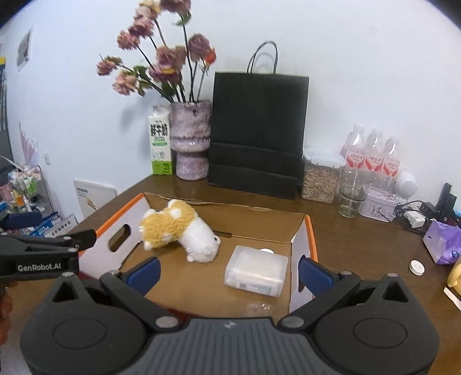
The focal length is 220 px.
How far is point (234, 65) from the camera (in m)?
0.549
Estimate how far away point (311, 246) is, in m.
0.296
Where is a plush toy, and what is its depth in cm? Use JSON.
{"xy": [178, 223], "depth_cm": 34.4}
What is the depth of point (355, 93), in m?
0.477
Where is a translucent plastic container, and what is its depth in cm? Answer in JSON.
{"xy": [252, 270], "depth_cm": 29.6}
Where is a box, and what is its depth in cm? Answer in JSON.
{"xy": [191, 288], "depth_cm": 30.9}
